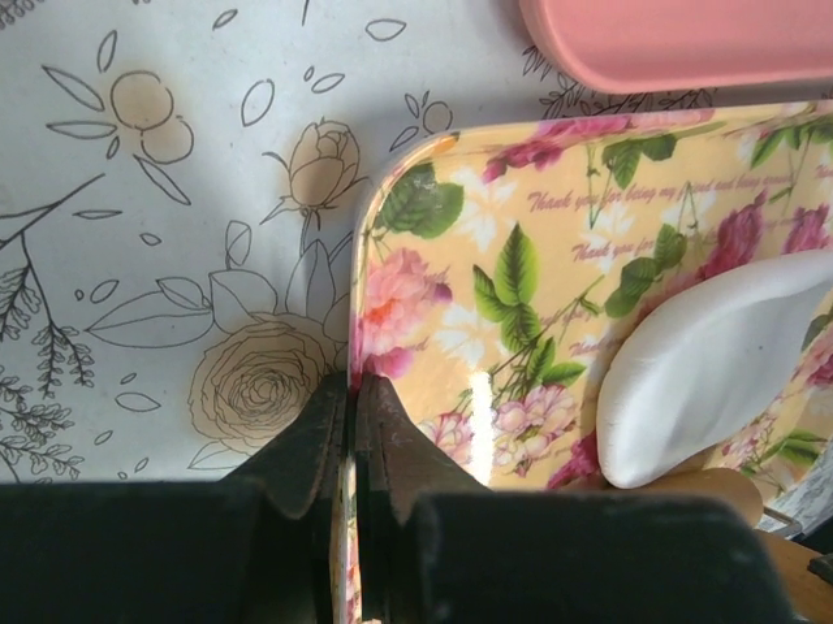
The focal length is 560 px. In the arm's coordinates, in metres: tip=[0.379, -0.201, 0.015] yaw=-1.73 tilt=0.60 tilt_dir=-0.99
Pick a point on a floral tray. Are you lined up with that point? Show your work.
Floral tray: at (543, 224)
Going straight down, the gripper lands at: (352, 383)
Gap right in the picture: about 0.057 m
Gap up in the picture: about 0.037 m
Picture right, in the arm's axes = (cos(yaw), sin(yaw)) = (cos(-1.73), sin(-1.73)) = (-0.159, -0.987)
Picture up, in the arm's axes = (-sin(yaw), cos(yaw)) = (0.987, -0.159)
Move = gap right * picture right + gap up * picture up = 0.057 * (-0.159, -0.987) + 0.037 * (0.987, -0.159) = (0.027, -0.062) m
Goal = tip + move = (0.379, -0.201) + (0.027, -0.062) = (0.406, -0.263) m
Distance to move = sqrt(0.027^2 + (-0.062)^2) = 0.068 m
Lined up (within 0.02 m)? 0.068 >= 0.02, so no
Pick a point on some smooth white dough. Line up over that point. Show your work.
Smooth white dough: at (704, 363)
Going straight down, the gripper lands at: (352, 383)
Gap right in the picture: about 0.128 m
Gap up in the picture: about -0.019 m, after correcting for the viewing angle (in raw pixels, the point is above the landing spot)
Picture right, in the arm's axes = (cos(yaw), sin(yaw)) = (cos(-1.73), sin(-1.73)) = (-0.159, -0.987)
Picture up, in the arm's axes = (-sin(yaw), cos(yaw)) = (0.987, -0.159)
Move = gap right * picture right + gap up * picture up = 0.128 * (-0.159, -0.987) + (-0.019) * (0.987, -0.159) = (-0.039, -0.123) m
Goal = tip + move = (0.379, -0.201) + (-0.039, -0.123) = (0.340, -0.324) m
Distance to move = sqrt((-0.039)^2 + (-0.123)^2) = 0.129 m
Already lined up (within 0.02 m)? 0.129 >= 0.02, so no
